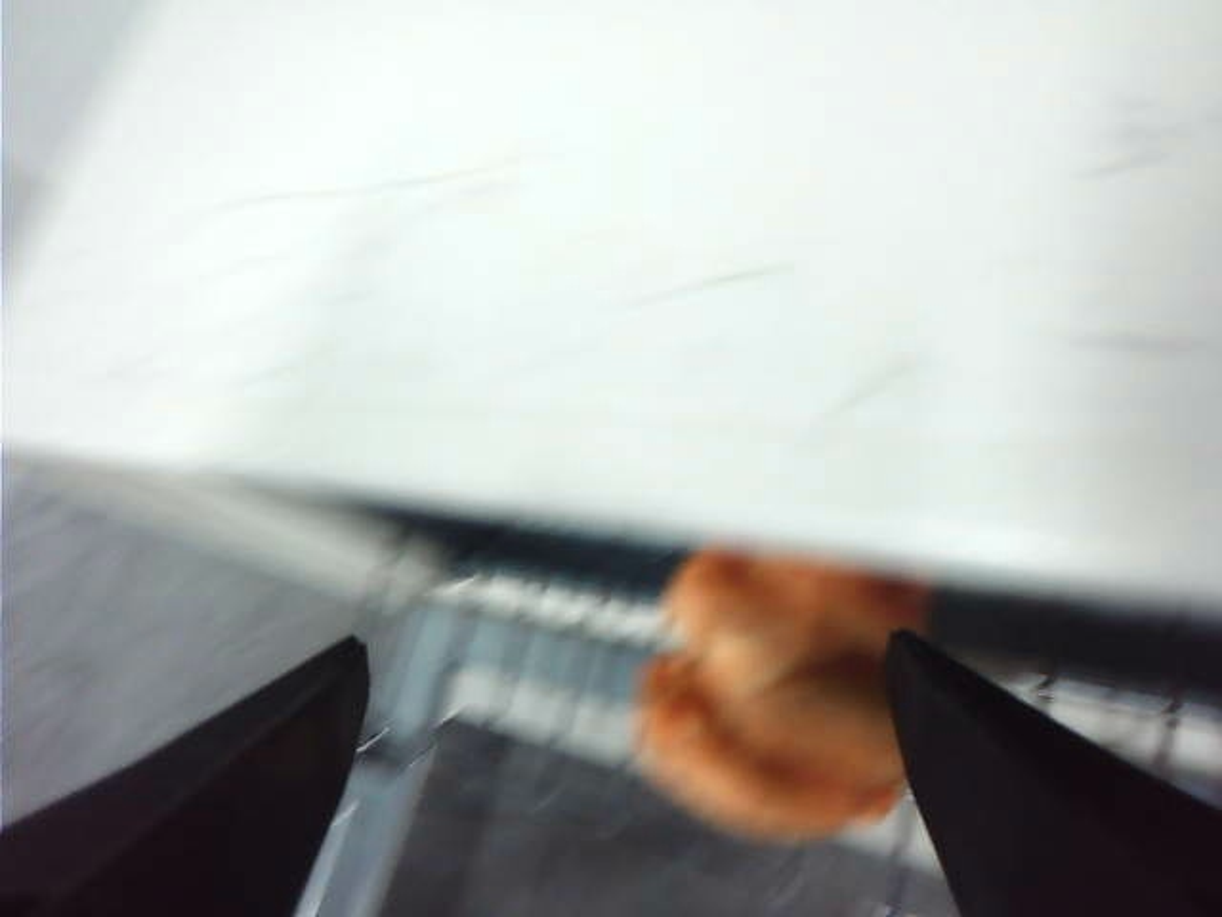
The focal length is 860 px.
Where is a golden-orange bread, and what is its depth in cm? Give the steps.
Position in the image: (760, 797)
Endpoints: (642, 707), (846, 824)
Size in the image = √((846 − 642)² + (824 − 707)²) = 235 px
True size ≈ 4.4 cm
Distance = focal length × true size ÷ size in the image = 860 × 4.4 ÷ 235 = 16.1 cm
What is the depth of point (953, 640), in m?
0.198
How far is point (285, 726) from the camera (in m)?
0.097
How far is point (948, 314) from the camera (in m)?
0.081
